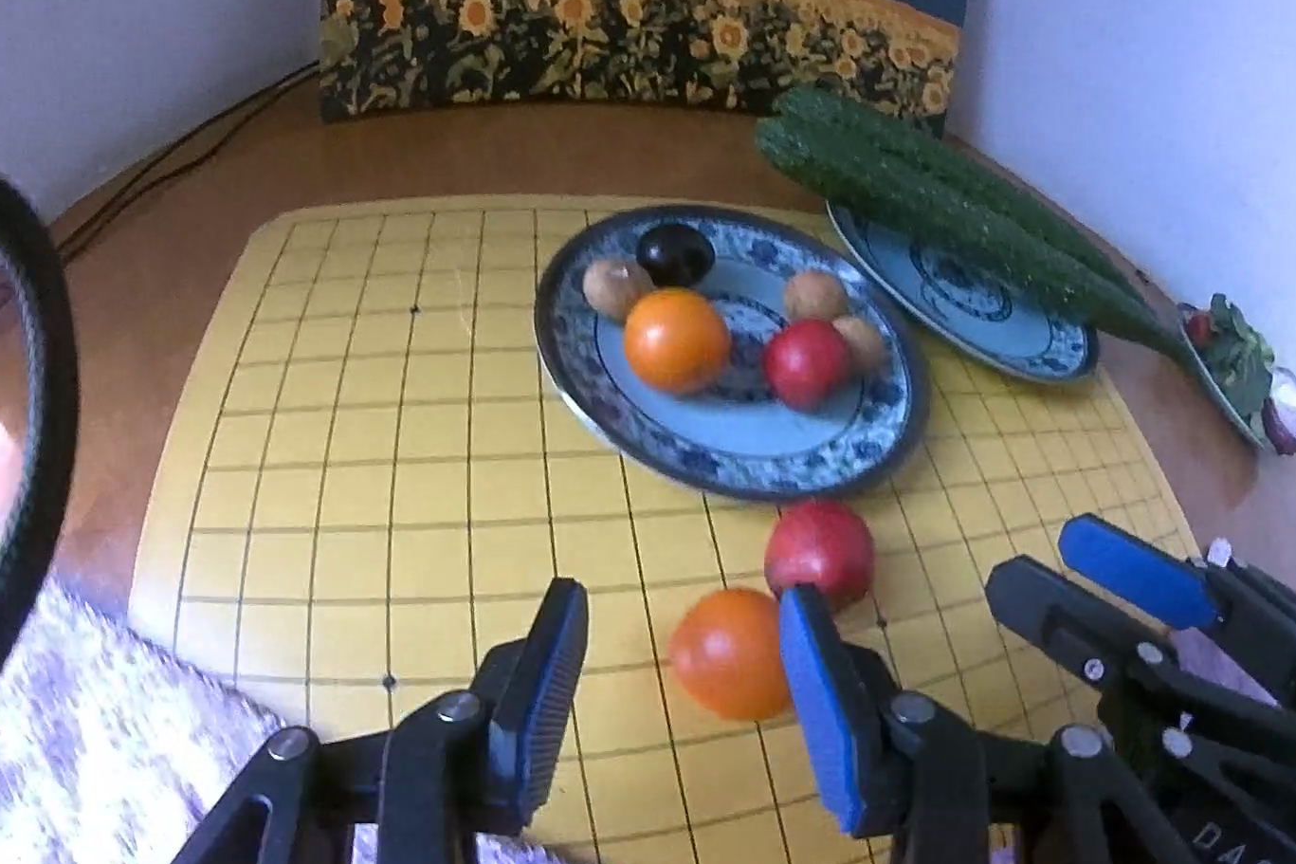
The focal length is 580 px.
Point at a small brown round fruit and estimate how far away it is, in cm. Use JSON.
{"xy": [811, 297], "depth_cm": 21.1}
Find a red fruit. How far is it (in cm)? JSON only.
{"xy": [822, 542], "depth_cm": 14.4}
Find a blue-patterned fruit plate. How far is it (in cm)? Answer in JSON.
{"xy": [727, 438], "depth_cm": 18.9}
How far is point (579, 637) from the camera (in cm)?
10.8
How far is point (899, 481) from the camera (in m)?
0.200
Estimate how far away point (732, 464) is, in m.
0.181
